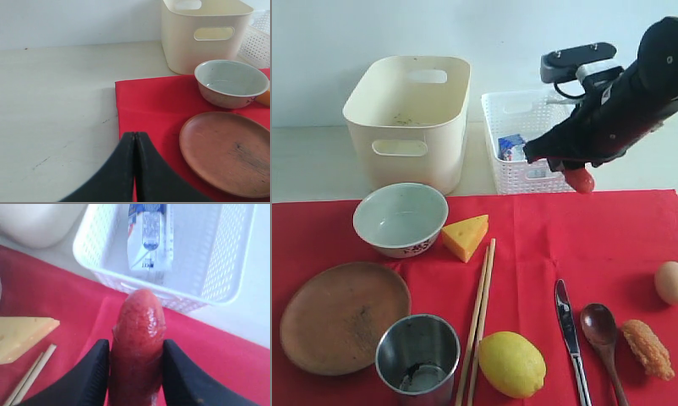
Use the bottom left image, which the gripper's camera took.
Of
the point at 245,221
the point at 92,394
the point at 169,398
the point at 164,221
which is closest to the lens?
the point at 92,394

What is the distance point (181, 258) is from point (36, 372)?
221 millimetres

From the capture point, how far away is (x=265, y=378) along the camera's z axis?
0.229 metres

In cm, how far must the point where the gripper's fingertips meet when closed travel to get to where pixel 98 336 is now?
13.4

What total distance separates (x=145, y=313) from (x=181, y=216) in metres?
0.231

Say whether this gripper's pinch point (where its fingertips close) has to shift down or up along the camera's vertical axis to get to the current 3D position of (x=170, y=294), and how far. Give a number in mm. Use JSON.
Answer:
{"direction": "up", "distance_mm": 36}

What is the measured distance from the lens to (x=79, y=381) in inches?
2.94

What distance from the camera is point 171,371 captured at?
0.091 meters

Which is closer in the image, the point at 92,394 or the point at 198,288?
the point at 92,394

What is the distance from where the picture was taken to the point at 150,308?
9.8 cm

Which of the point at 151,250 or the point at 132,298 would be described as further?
the point at 151,250

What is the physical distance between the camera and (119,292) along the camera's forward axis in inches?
9.81

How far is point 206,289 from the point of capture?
248 mm

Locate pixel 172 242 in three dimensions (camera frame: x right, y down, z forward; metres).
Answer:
(0.041, -0.059, 0.223)

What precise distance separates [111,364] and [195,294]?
0.605 feet

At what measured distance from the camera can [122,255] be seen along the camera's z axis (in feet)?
0.889

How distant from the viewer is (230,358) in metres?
0.233

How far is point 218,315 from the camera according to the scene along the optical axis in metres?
0.255

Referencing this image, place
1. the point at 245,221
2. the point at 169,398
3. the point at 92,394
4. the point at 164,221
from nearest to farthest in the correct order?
the point at 92,394 < the point at 169,398 < the point at 245,221 < the point at 164,221

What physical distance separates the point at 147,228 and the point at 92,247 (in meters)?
0.064

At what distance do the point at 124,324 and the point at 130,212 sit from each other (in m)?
0.173

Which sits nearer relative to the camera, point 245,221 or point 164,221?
point 245,221

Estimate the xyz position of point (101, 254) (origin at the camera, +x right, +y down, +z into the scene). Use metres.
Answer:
(-0.038, -0.050, 0.242)

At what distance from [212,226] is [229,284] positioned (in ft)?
0.440

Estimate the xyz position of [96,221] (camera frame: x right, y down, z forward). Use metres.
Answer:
(-0.037, -0.074, 0.204)

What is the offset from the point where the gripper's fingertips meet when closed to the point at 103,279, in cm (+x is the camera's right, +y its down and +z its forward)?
(-3.3, -5.2, 9.5)

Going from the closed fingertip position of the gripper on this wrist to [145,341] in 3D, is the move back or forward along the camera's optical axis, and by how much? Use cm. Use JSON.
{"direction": "back", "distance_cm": 2.5}
